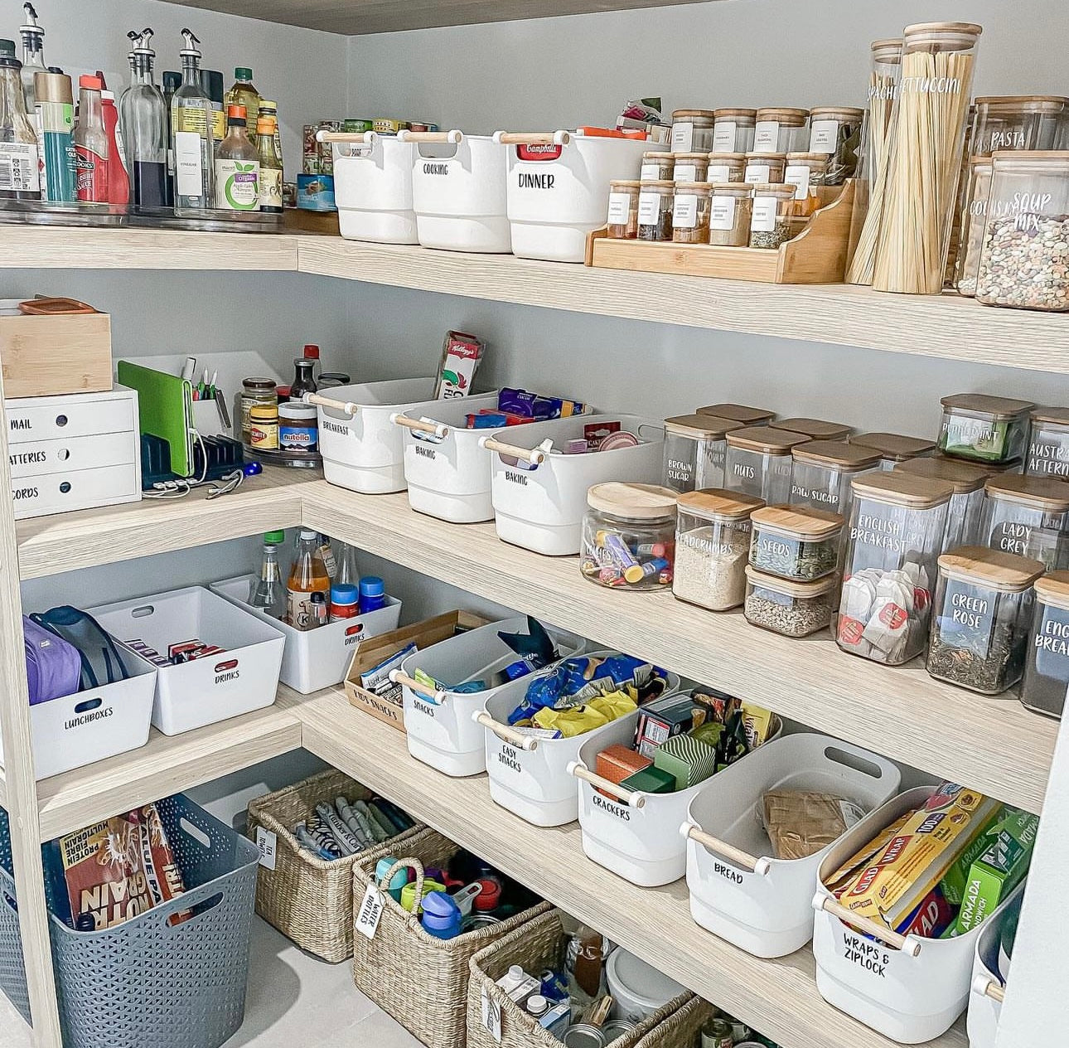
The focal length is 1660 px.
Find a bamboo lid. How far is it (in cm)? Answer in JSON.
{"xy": [991, 568], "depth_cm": 174.3}
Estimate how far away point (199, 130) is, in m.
2.33
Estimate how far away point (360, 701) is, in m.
2.59
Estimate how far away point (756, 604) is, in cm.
195.3
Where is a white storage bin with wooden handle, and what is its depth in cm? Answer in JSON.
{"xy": [744, 841], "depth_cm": 210.0}
